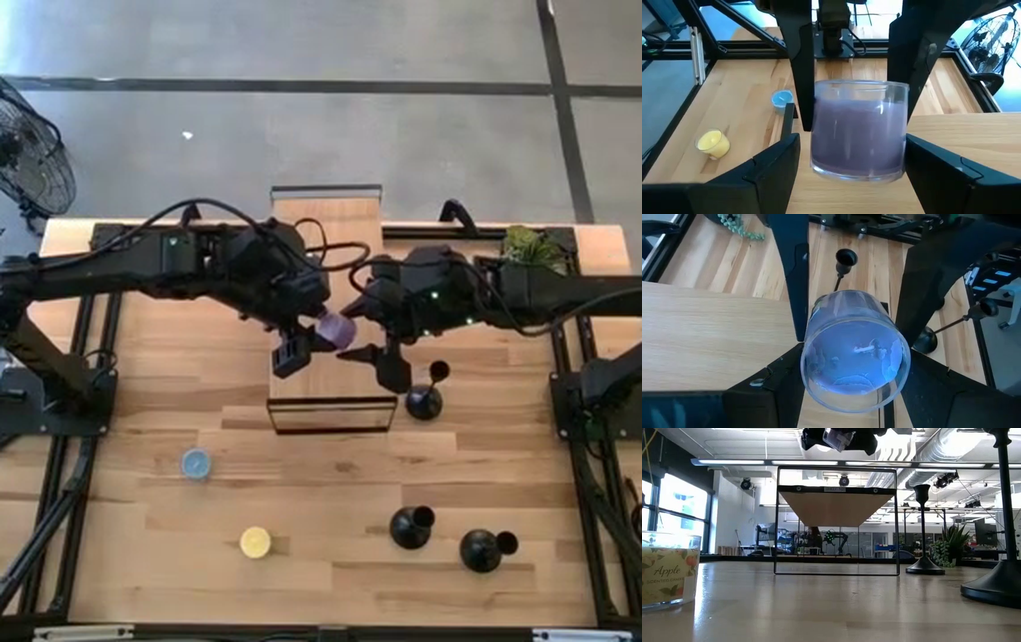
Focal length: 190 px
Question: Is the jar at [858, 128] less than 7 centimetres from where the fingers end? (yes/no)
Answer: yes

